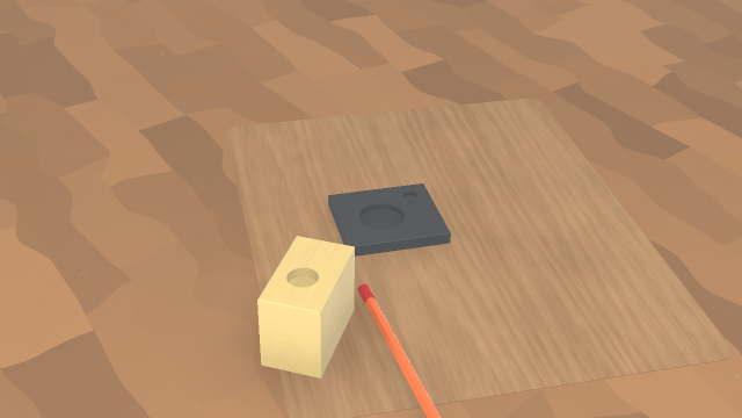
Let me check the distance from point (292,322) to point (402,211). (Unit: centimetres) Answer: 16.7
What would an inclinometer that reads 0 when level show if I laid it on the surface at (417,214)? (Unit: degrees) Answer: 0
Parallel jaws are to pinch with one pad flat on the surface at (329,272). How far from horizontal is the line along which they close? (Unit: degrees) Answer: 90
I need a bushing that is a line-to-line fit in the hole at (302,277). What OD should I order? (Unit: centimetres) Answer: 1.8
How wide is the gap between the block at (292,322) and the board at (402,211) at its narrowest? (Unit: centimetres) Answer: 5.0
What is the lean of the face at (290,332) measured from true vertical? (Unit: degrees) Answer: 0
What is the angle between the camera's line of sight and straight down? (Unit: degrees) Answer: 56
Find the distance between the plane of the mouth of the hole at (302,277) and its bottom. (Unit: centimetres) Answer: 0.6
